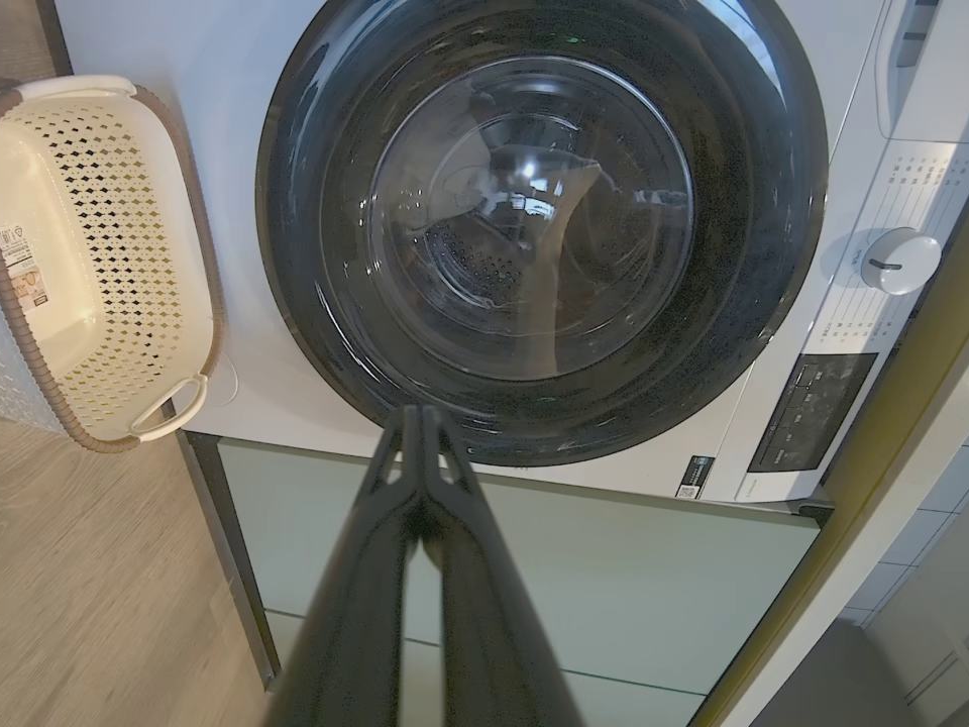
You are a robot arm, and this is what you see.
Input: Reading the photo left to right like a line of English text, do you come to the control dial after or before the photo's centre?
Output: after
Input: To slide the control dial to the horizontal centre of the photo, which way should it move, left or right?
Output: left
